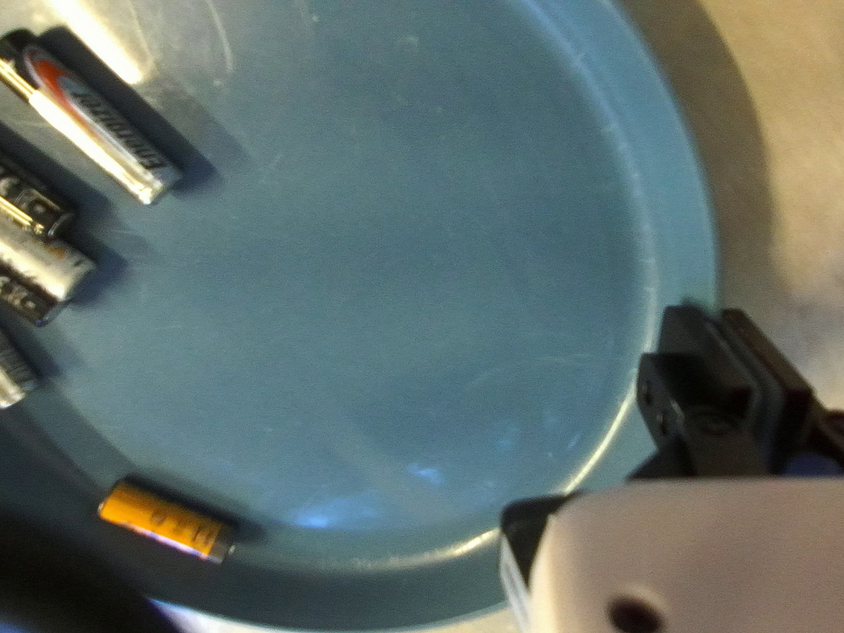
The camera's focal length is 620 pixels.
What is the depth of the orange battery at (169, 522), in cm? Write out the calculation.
Physical span ≈ 4.7 cm
Edge pixels: (106, 497), (227, 545)
Apparent span = √((227 - 106)² + (545 - 497)²) = 130 px
Distance from the camera = focal length × physical span / apparent span = 620 × 4.7 / 130 = 22.4 cm
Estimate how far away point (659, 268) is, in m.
0.167
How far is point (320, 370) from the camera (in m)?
0.198
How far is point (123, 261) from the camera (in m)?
0.189
